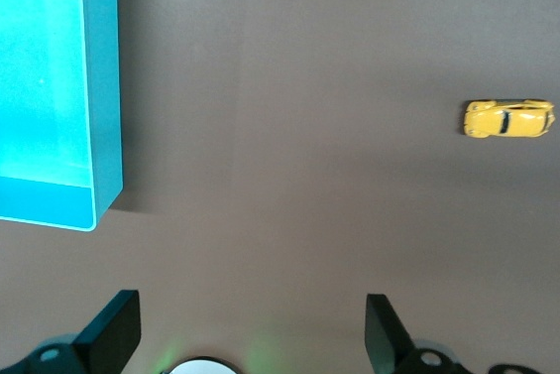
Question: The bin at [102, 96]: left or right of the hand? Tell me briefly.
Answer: Hmm, left.

